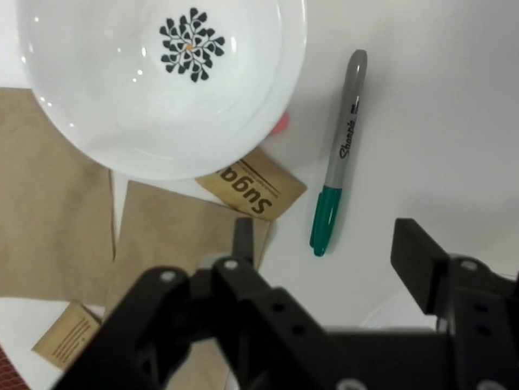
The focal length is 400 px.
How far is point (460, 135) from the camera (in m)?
0.252
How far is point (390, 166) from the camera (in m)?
0.263
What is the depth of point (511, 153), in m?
0.251
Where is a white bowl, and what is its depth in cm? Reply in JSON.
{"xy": [155, 103], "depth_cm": 25.8}
